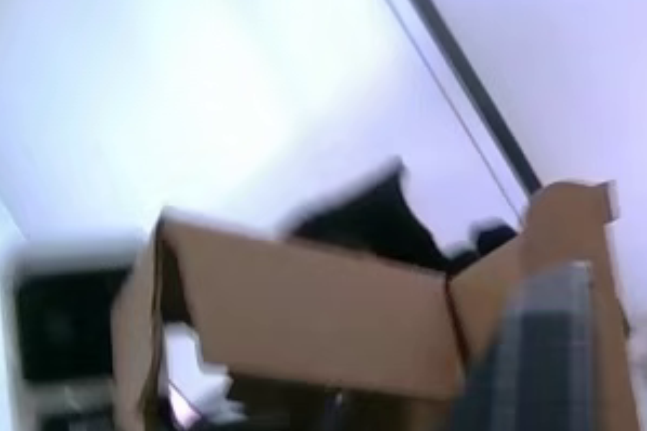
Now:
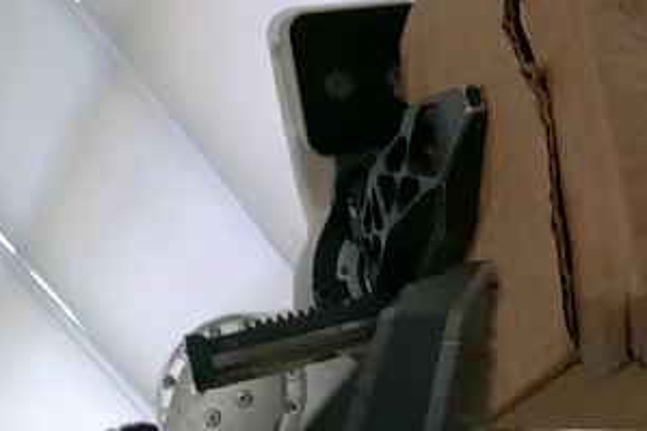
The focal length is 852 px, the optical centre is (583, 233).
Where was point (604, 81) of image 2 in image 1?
moved
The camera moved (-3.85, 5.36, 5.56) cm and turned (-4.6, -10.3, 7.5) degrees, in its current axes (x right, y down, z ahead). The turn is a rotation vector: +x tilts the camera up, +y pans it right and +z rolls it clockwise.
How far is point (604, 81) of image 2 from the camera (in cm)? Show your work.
In image 1: it moved, so can't triangulate
Depth by eye ~ 11.7 cm
